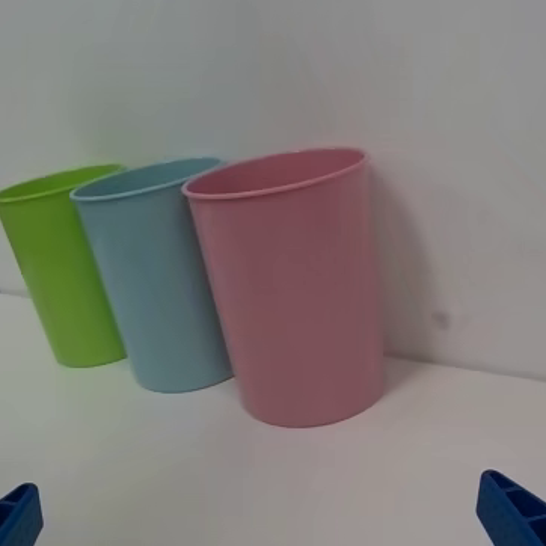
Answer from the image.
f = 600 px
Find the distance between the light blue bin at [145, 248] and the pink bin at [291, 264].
Roughly 169 millimetres.

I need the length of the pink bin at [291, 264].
My estimate is 268 millimetres.

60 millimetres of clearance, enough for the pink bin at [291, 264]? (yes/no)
no

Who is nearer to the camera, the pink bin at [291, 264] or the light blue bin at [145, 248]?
Pretty sure it's the pink bin.

